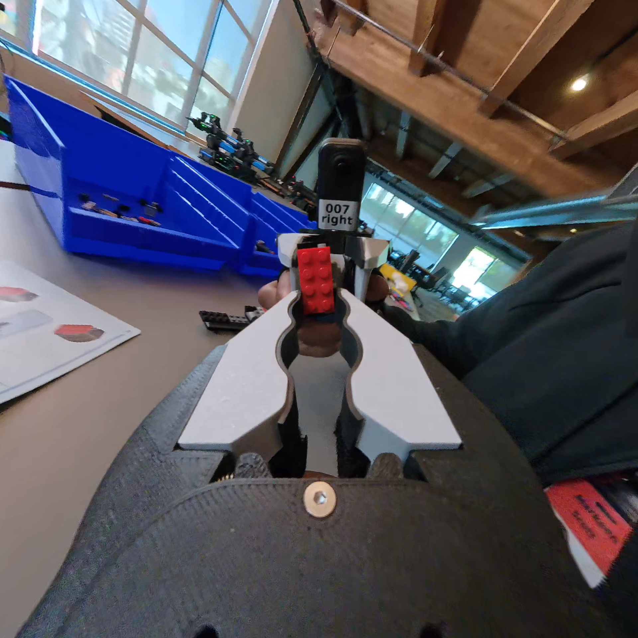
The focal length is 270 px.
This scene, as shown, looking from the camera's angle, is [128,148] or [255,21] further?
[255,21]

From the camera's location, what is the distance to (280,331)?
0.101 metres

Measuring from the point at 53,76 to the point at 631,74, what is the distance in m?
5.059

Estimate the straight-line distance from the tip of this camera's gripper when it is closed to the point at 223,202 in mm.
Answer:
366

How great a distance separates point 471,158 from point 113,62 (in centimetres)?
533.9

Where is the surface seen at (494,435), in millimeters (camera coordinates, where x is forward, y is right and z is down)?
(65, 43, 28)

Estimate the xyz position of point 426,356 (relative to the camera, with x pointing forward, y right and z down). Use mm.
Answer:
(89, 36, 12)

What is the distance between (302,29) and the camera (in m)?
3.957

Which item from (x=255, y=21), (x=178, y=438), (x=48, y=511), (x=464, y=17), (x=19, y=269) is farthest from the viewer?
(x=255, y=21)

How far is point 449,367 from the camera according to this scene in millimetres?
387

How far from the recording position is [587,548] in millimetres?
173

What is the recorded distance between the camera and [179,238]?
0.337m

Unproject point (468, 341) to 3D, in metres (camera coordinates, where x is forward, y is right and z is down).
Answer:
(0.367, 0.205, 0.030)

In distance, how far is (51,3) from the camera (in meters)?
1.851

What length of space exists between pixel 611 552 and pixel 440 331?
272 mm

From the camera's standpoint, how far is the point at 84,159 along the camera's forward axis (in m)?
0.436

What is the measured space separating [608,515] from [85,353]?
1.238 feet

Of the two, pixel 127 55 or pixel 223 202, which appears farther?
pixel 127 55

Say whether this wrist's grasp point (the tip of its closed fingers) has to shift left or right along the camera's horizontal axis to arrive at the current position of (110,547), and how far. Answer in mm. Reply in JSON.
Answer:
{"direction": "left", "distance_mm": 37}

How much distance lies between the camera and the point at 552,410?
231 mm

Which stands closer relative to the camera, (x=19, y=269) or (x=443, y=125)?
(x=19, y=269)

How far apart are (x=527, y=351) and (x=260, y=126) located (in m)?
5.227

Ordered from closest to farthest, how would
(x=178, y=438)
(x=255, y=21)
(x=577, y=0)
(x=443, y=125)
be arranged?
(x=178, y=438)
(x=577, y=0)
(x=255, y=21)
(x=443, y=125)

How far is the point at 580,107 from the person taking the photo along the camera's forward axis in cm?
322.5

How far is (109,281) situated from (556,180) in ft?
17.946

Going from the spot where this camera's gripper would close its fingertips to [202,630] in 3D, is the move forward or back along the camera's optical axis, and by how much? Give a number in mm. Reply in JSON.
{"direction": "back", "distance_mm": 115}

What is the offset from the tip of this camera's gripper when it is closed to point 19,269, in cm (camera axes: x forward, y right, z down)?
(8.1, -26.2, -2.7)
